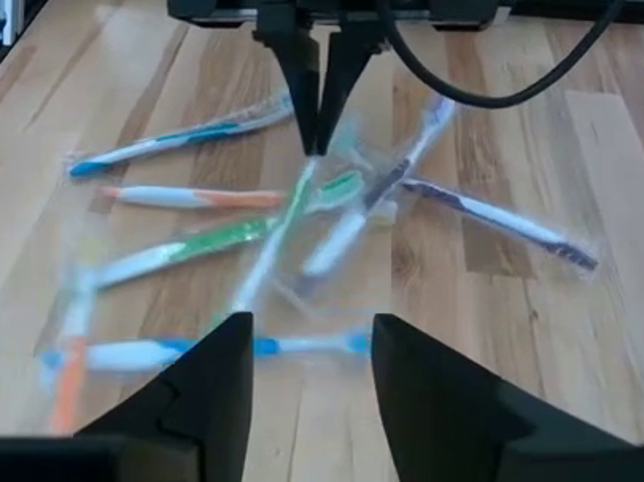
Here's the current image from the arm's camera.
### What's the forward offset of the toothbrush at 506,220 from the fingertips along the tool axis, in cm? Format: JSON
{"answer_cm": 20.6}

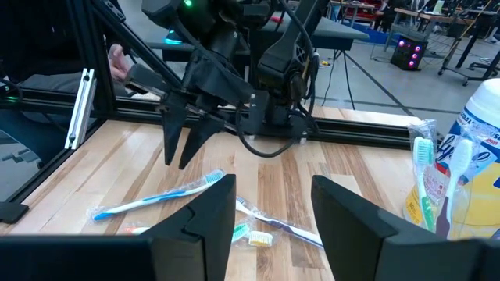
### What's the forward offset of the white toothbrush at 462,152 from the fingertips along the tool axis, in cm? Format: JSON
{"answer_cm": 10.6}

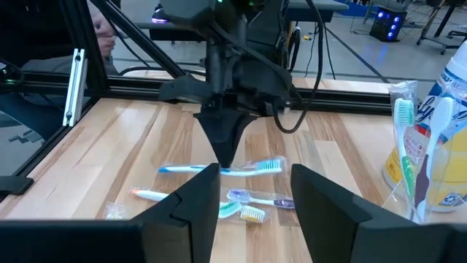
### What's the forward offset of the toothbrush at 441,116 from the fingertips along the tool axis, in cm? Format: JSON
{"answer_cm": 10.7}

